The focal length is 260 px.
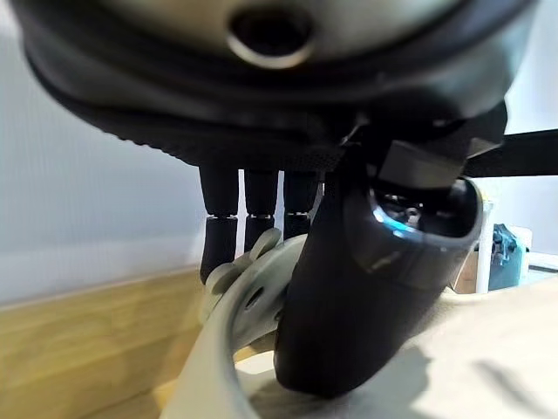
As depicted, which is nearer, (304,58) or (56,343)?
(304,58)

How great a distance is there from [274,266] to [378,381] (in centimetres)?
6.0

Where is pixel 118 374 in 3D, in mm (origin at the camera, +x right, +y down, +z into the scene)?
(-113, 101, 173)

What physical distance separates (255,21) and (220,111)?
2.0 centimetres

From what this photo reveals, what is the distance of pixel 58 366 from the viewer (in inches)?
6.29

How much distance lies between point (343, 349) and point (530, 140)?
15.3cm

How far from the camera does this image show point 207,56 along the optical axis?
0.047 meters

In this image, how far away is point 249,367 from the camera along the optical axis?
0.324 ft

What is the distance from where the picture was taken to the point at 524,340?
0.112 m

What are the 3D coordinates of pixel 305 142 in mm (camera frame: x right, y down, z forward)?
(3, -19, 64)

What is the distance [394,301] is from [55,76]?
0.084m

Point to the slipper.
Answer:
(228,336)

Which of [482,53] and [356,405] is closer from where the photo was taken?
[482,53]

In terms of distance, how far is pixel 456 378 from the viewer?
10.6 centimetres

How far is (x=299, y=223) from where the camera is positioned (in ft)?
0.479

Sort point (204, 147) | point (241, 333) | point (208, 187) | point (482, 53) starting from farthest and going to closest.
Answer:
point (208, 187) > point (241, 333) > point (204, 147) > point (482, 53)

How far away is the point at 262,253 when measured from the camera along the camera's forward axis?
0.117 m

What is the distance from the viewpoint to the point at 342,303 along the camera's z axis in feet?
0.213
